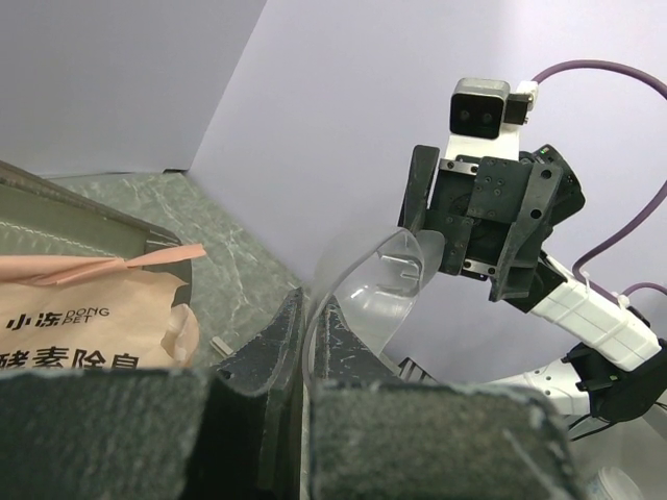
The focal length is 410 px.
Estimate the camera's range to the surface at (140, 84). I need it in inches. 30.0 inches
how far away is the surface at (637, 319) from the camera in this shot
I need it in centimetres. 48.3 centimetres
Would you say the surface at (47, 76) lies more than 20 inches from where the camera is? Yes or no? yes
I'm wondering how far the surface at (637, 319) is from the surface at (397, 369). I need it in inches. 19.3 inches
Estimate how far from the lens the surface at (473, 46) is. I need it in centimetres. 71.5 centimetres
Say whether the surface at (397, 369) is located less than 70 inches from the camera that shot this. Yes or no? yes
